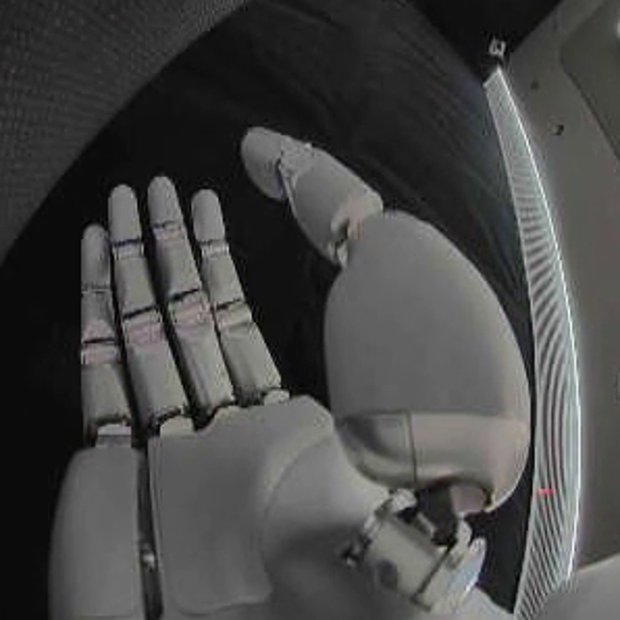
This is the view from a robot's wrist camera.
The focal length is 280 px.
distance camera to the spot at pixel (73,61): 0.133 m
nearest to cam (the spot at pixel (475,259)|the spot at pixel (435,94)): the spot at pixel (475,259)
the spot at pixel (321,113) camera range: 0.910 m
the spot at pixel (109,63) vs the spot at pixel (519,161) nearer: the spot at pixel (109,63)
depth at the spot at pixel (86,119): 0.190 m
Euclidean distance the spot at pixel (86,119) to the spot at pixel (435,94): 1.721 m
